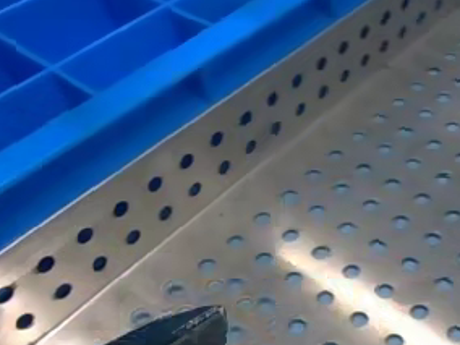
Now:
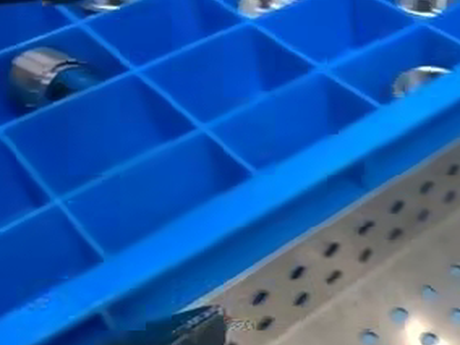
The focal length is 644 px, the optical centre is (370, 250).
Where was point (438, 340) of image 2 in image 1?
[300, 235]
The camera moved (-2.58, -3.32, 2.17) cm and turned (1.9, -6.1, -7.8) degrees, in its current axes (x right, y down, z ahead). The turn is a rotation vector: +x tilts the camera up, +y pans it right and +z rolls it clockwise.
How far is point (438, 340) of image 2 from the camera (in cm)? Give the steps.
In image 1: (300, 235)
Lens distortion: small
Corrected for the turn = (300, 235) rotated by (-1.9, 6.1, 7.8) degrees = (370, 252)
Disparity in y = 252 − 340 = -88 px
Pixels from centre = 252 − 250 = 2 px
Depth = (focal length × move down − pixels from centre × move ahead) / disparity = (644 × (-3.32) − 2 × 2.17) / (-88) = (-2138.08 − 4.34) / (-88) = -2142.42 / (-88) = 24.3 cm
